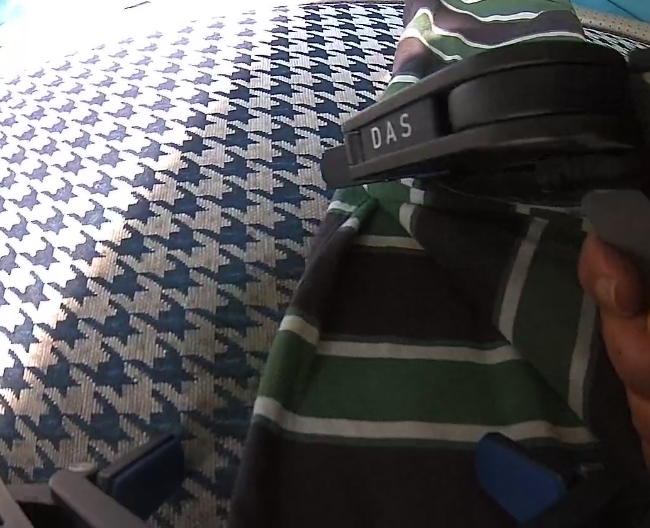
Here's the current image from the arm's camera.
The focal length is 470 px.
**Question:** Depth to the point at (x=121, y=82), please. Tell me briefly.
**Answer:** That's 29.1 centimetres.

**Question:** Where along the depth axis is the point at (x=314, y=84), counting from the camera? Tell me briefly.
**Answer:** Around 27.6 centimetres.

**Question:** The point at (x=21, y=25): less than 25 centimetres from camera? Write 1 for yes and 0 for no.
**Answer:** 0

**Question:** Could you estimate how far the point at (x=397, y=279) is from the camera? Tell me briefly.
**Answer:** 18.8 centimetres from the camera.

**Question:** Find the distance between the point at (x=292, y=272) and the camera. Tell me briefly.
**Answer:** Looks like 19.6 centimetres.

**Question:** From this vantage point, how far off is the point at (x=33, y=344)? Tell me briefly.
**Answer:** 17.3 centimetres or so.

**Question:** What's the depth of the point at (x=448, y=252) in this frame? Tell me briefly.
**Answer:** Roughly 18.7 centimetres.

